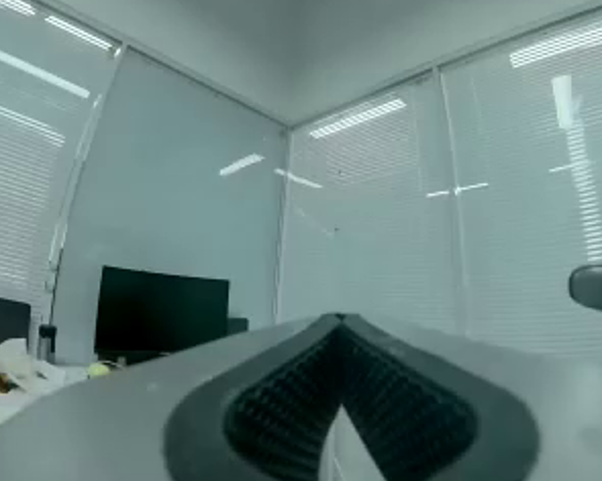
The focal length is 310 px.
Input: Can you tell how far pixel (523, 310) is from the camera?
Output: Depth: 43.4 in.
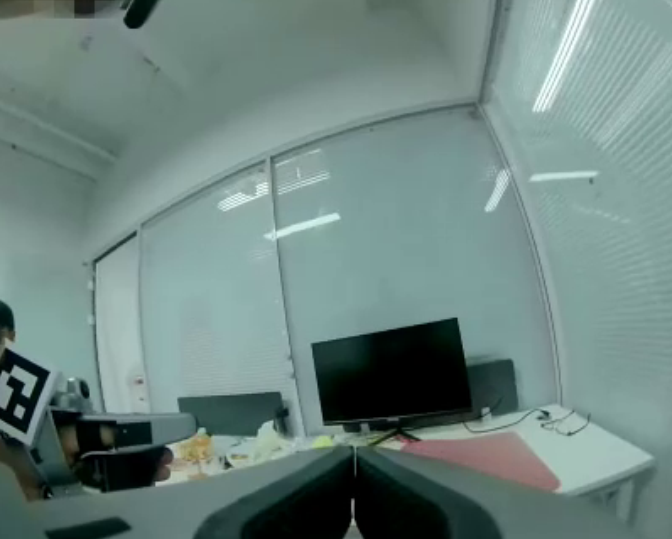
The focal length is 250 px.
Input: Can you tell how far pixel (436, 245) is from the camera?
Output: Depth: 45.6 in.
